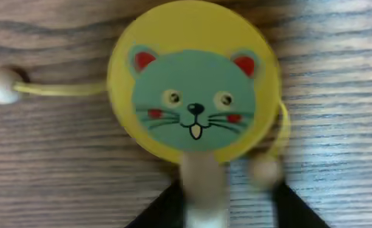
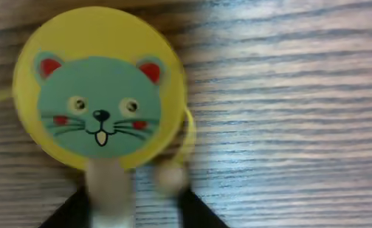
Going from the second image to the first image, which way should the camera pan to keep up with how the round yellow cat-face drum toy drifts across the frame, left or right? right
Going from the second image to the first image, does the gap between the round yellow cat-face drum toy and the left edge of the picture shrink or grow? grow
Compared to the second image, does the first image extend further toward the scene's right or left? left
